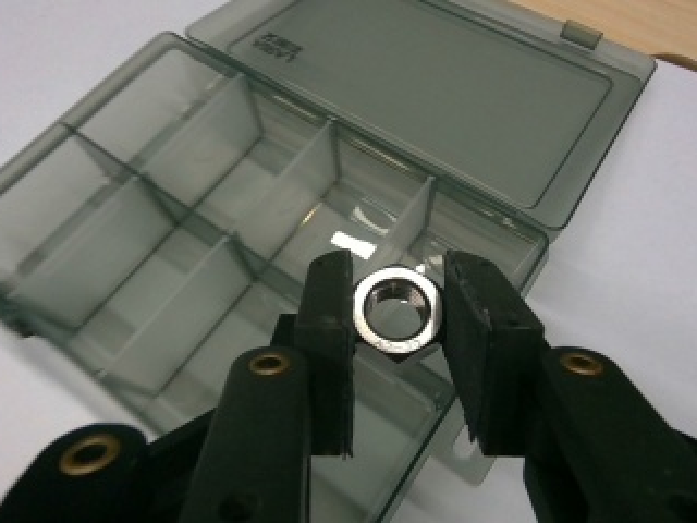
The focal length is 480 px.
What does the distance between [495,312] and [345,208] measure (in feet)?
0.49

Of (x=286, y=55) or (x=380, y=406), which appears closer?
(x=380, y=406)

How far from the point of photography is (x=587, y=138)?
222 millimetres

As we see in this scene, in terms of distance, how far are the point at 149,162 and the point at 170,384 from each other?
8.9 cm

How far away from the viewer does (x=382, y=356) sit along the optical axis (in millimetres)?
96

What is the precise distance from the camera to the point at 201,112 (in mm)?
199

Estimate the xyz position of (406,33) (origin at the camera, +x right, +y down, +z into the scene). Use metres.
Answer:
(0.032, -0.125, 0.257)

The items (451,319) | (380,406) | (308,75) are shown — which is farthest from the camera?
(308,75)

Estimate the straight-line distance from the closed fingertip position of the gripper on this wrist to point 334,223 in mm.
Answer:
110

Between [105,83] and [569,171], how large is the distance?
0.21 metres

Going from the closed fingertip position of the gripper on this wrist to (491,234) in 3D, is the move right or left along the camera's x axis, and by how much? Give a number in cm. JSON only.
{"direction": "right", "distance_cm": 5.3}

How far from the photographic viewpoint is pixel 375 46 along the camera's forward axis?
0.826 ft

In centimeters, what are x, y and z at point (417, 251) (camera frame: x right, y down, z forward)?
(3.0, -0.4, 21.0)

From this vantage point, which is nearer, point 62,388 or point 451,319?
point 451,319

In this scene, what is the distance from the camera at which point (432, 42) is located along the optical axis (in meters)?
0.26

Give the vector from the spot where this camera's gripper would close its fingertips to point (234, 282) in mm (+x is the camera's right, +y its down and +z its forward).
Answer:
(-58, 2, 81)

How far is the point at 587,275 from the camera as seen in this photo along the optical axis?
201 mm

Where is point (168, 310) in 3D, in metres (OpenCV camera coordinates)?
(-0.062, 0.017, 0.166)

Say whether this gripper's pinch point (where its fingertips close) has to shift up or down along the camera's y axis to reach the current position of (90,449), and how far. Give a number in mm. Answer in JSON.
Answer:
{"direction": "down", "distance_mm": 18}

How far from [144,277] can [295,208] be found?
0.07m

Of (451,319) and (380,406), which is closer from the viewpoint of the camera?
(451,319)

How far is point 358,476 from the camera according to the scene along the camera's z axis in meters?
0.17

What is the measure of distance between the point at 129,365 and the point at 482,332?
0.13 m

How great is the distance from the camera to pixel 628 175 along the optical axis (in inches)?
8.66

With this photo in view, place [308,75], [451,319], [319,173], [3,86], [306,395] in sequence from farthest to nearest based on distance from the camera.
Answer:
1. [3,86]
2. [308,75]
3. [319,173]
4. [451,319]
5. [306,395]

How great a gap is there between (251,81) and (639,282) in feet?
0.62

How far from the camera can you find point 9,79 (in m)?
0.27
